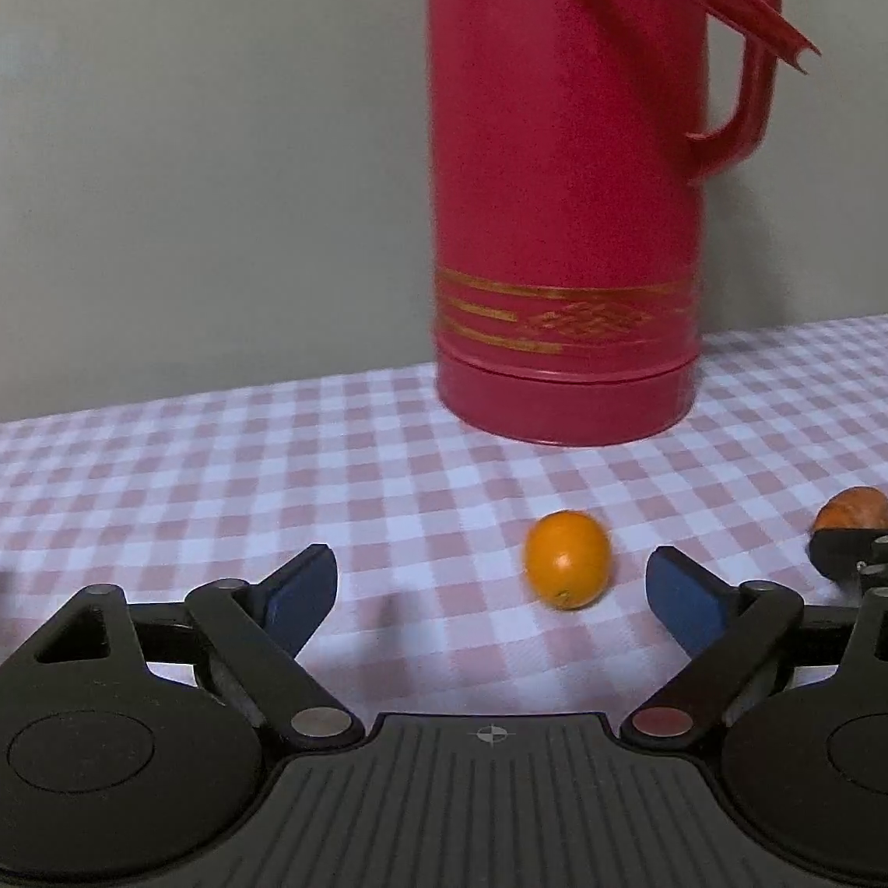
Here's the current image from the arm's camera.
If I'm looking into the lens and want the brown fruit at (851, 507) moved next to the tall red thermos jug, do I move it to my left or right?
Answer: Right
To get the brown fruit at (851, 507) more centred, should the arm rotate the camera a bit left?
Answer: No
